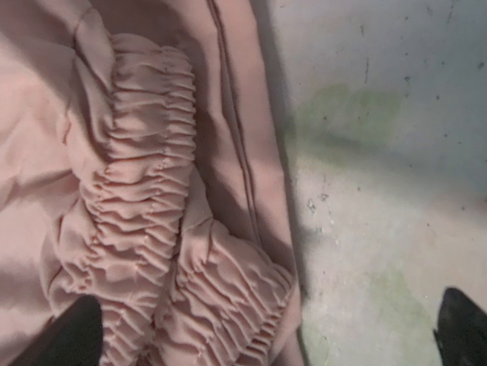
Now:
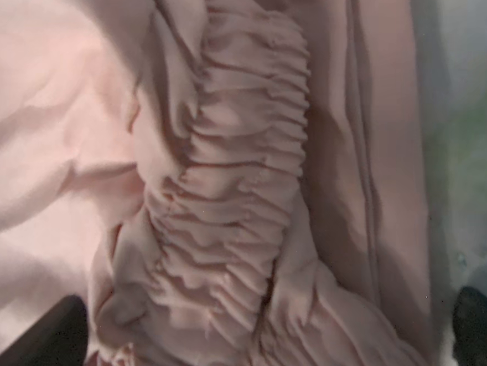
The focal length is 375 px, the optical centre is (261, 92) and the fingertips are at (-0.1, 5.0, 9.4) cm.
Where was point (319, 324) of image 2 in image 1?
[215, 260]
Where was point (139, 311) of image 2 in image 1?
[82, 278]
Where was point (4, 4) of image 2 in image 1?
out of view
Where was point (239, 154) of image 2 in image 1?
[147, 149]
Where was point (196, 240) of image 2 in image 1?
[122, 216]
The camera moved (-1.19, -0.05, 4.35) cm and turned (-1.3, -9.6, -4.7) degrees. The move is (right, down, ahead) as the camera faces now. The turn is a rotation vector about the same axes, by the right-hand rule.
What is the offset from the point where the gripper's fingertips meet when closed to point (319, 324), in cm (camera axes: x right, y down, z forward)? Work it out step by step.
Same point in image 1: (215, 260)
Lens distortion: small
Corrected for the turn = (215, 260) rotated by (1.3, 9.6, 4.7) degrees = (265, 247)
Disparity in y = 247 − 324 = -77 px
Pixels from centre = 247 − 92 = 155 px
Depth = (focal length × move down − pixels from centre × move ahead) / disparity = (375 × (-0.05) − 155 × 4.35) / (-77) = (-18.75 − 674.25) / (-77) = -693 / (-77) = 9.0 cm
Right of the camera ≈ 1.4 cm
Down from the camera ≈ 5.2 cm
Offset = (right, down, depth) − fingertips = (1.4, 5.2, 9.0) − (-0.1, 5.0, 9.4) = (1.5, 0.2, -0.4) cm
If I closed now, would that point be between the fingertips? yes
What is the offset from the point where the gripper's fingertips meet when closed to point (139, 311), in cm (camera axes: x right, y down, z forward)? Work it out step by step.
Same point in image 1: (82, 278)
Lens distortion: small
Corrected for the turn = (82, 278) rotated by (1.3, 9.6, 4.7) degrees = (143, 244)
Disparity in y = 244 − 311 = -67 px
Pixels from centre = 244 − 92 = 152 px
Depth = (focal length × move down − pixels from centre × move ahead) / disparity = (375 × (-0.05) − 152 × 4.35) / (-67) = (-18.75 − 661.2) / (-67) = -679.95 / (-67) = 10.1 cm
Right of the camera ≈ -3.3 cm
Down from the camera ≈ 5.5 cm
Offset = (right, down, depth) − fingertips = (-3.3, 5.5, 10.1) − (-0.1, 5.0, 9.4) = (-3.2, 0.5, 0.7) cm
If I closed now, would that point be between the fingertips? maybe
